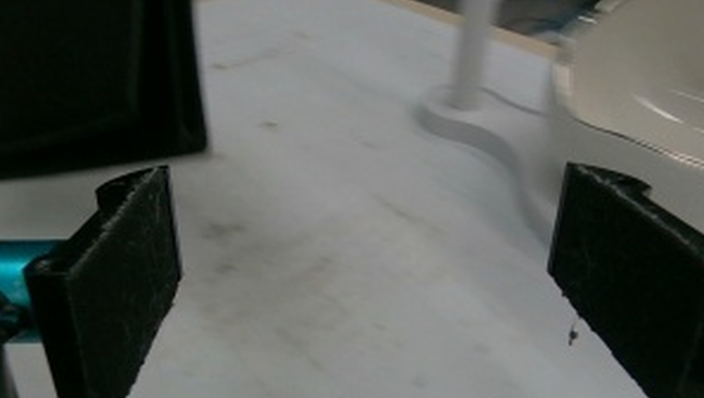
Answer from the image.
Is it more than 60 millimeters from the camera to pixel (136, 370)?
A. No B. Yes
B. Yes
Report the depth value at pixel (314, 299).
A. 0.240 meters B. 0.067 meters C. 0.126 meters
A. 0.240 meters
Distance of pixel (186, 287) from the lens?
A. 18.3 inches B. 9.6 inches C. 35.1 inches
B. 9.6 inches
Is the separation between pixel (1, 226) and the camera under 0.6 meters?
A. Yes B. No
A. Yes
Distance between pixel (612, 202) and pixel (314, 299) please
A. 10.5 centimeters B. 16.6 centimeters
B. 16.6 centimeters
